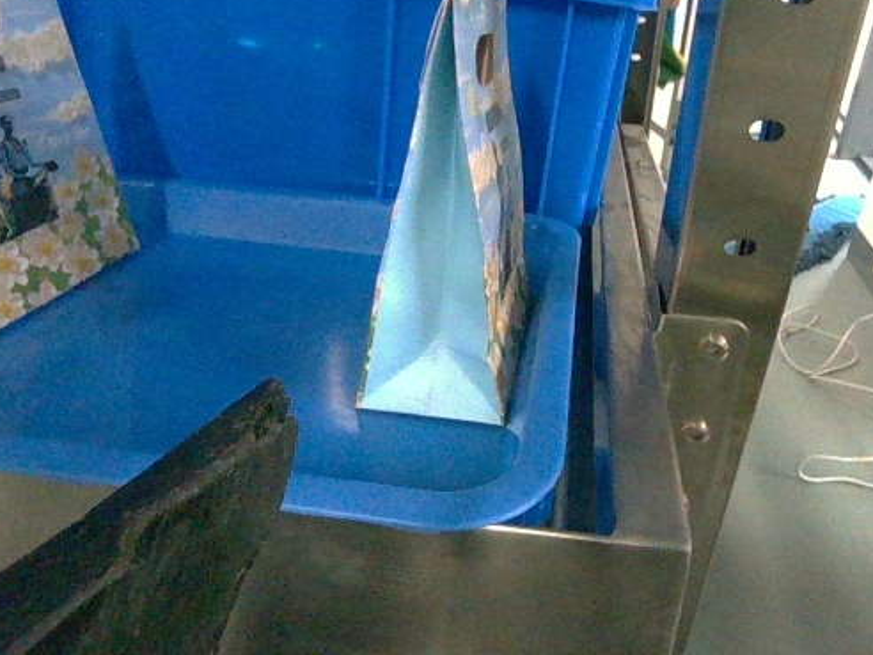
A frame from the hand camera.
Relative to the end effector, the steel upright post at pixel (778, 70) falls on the right.
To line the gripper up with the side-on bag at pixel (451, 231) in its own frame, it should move 3.9 centimeters to the left and 5.8 centimeters down.
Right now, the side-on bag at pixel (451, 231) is 16.9 centimeters from the gripper tips.
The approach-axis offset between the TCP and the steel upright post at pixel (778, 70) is 17.8 centimeters.
